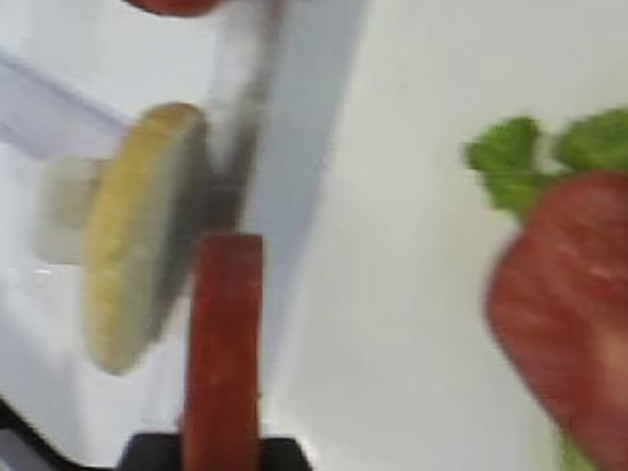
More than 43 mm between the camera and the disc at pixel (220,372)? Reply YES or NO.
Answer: YES.
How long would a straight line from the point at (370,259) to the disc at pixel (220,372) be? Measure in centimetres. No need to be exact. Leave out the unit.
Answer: 21
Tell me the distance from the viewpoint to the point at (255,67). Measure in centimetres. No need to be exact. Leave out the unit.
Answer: 31
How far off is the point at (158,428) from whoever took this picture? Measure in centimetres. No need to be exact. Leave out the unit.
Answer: 39
